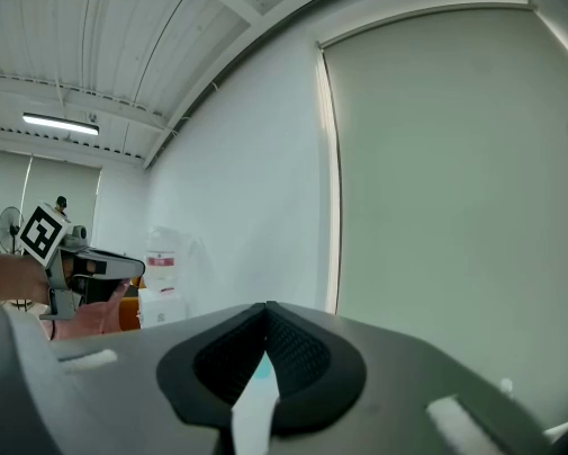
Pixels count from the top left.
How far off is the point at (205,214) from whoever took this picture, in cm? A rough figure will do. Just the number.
113
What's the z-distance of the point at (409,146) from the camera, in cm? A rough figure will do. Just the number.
56
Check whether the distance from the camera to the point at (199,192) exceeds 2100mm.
No.
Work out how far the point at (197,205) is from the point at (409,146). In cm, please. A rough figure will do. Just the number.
137
